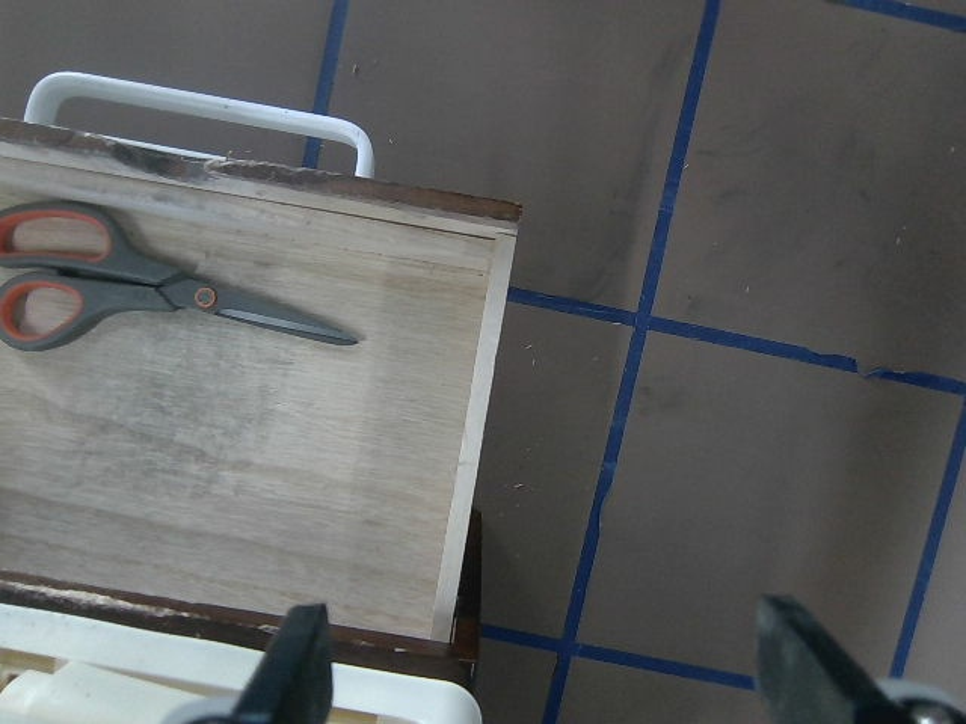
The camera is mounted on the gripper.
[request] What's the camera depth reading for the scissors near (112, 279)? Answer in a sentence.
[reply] The scissors near (112, 279) sit about 0.360m away.
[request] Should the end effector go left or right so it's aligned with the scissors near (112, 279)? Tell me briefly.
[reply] My answer: left.
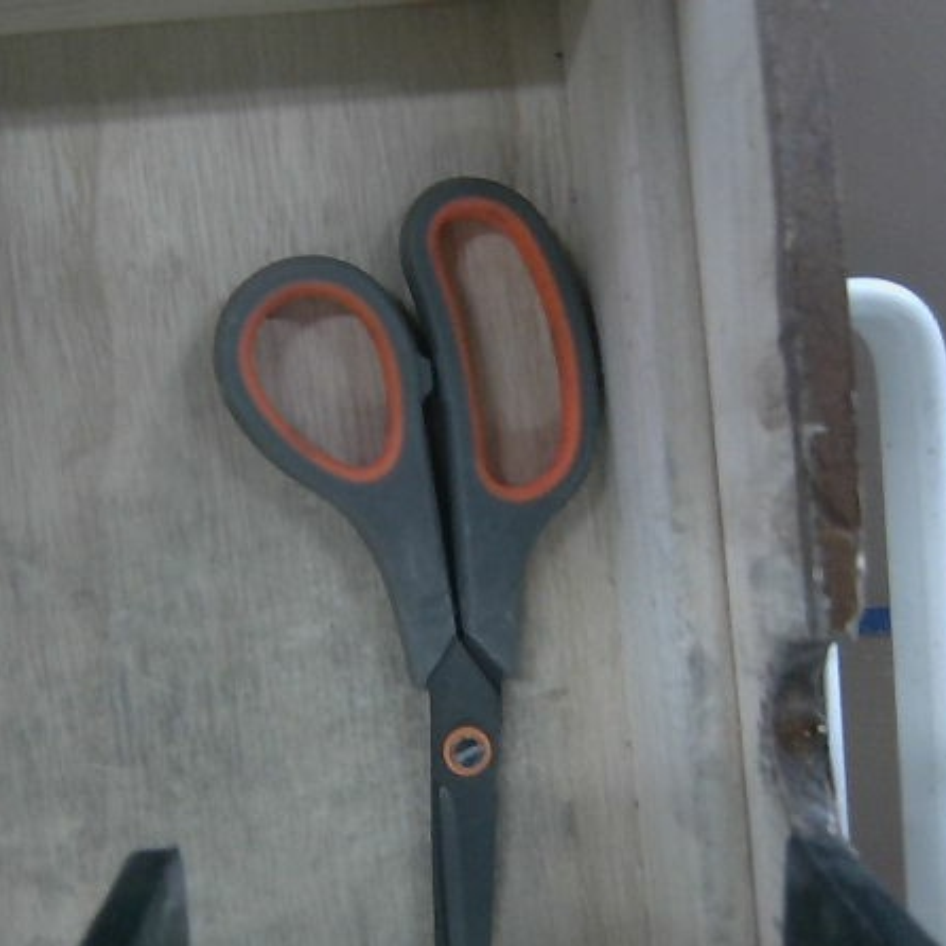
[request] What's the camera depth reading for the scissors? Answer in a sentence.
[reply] The scissors sit about 0.207m away.
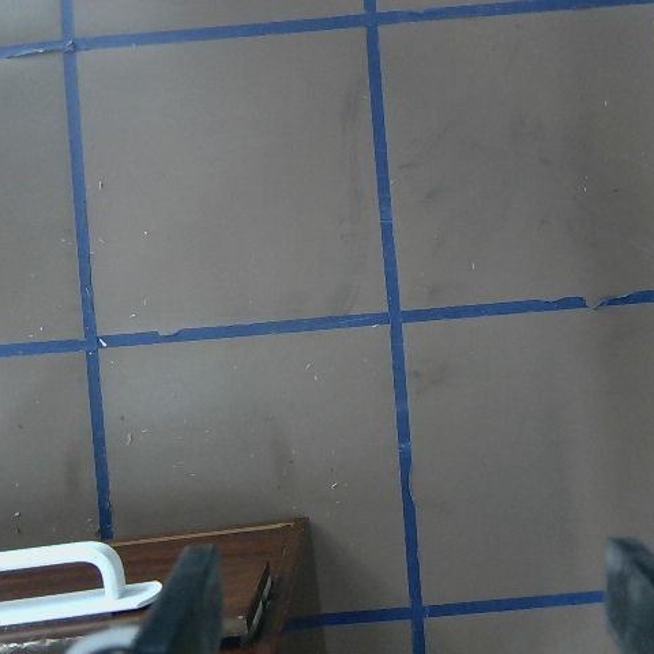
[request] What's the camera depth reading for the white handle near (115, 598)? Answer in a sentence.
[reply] The white handle near (115, 598) sits about 0.373m away.
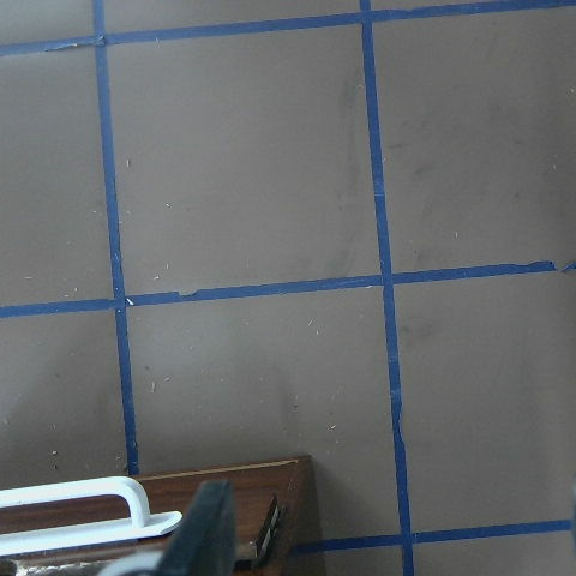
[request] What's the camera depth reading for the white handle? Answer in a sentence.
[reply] The white handle sits about 0.376m away.
